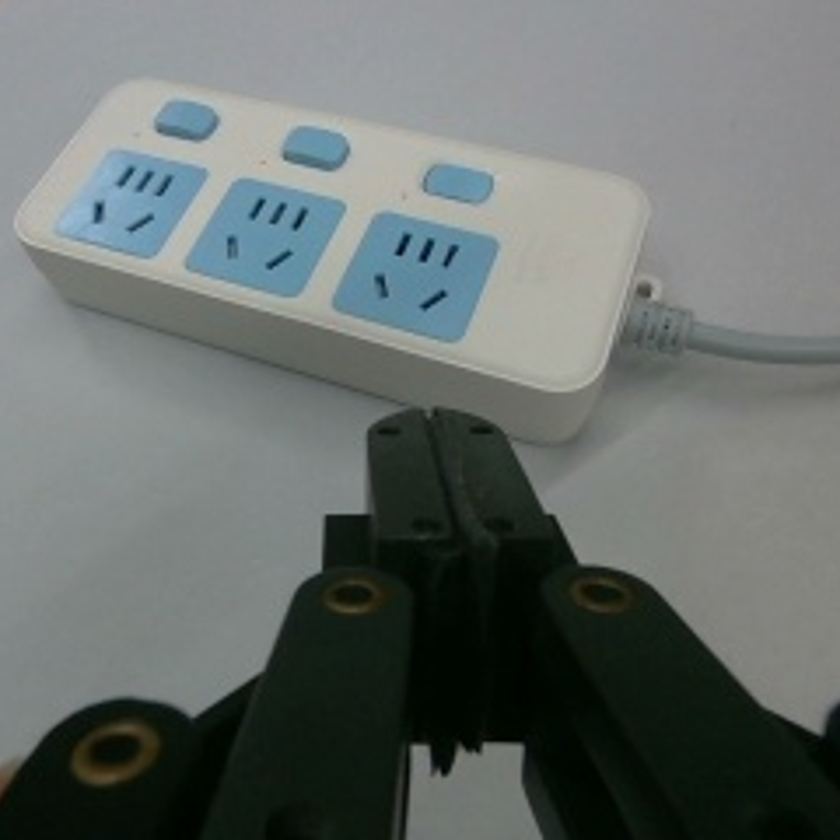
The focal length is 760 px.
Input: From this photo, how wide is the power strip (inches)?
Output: 2.9
